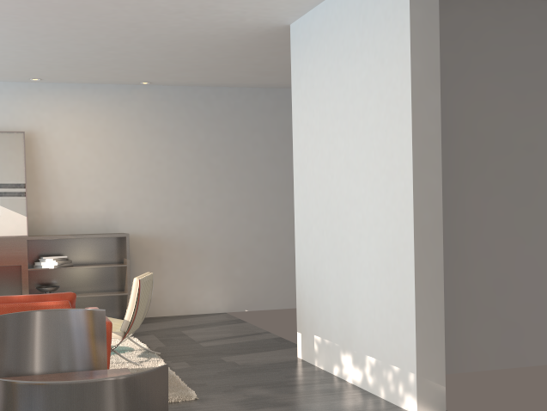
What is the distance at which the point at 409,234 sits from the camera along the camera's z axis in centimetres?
518

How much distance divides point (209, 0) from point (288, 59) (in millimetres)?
2656

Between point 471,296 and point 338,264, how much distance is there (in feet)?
3.84

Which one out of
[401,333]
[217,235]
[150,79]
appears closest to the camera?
[401,333]

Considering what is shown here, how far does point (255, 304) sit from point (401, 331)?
18.4 ft

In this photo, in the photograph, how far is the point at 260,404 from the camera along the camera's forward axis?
5.45 metres

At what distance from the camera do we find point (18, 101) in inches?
384

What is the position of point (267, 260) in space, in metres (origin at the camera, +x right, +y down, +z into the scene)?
(-0.09, 0.79, 10.82)

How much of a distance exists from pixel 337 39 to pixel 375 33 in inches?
27.2

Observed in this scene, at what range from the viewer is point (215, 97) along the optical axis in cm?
1062

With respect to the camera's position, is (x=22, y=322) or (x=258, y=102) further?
(x=258, y=102)

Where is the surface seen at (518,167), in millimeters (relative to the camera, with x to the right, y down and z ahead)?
(2088, -323, 6633)

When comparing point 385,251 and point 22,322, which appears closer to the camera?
point 22,322

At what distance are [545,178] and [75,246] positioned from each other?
5872 millimetres

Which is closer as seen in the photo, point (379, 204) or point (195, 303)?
point (379, 204)

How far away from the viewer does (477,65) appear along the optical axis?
6516mm

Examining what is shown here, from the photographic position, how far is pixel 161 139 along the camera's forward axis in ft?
34.0

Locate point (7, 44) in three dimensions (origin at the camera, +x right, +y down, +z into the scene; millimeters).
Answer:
(-2691, -1627, 7645)

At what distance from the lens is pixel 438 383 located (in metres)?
5.17

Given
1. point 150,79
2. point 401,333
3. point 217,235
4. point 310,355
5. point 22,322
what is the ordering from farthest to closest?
point 217,235, point 150,79, point 310,355, point 401,333, point 22,322

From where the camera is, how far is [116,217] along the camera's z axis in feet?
33.3

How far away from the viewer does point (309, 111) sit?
6.84 meters

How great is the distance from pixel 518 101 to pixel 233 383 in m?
3.39
